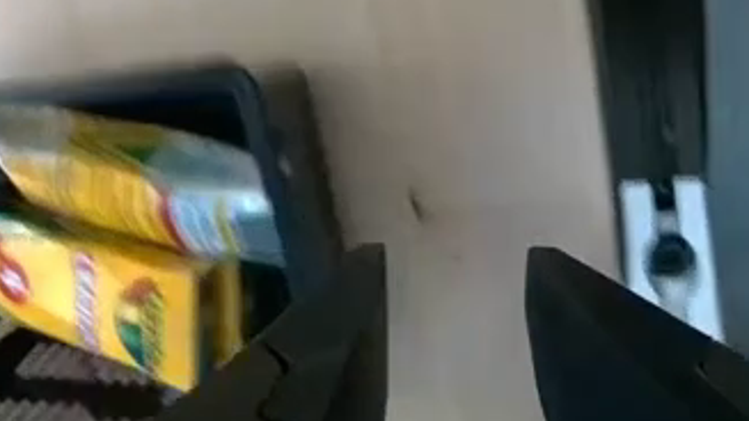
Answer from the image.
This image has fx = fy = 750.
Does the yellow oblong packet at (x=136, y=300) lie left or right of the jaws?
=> left
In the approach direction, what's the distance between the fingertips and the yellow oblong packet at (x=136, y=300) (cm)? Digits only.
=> 7.6
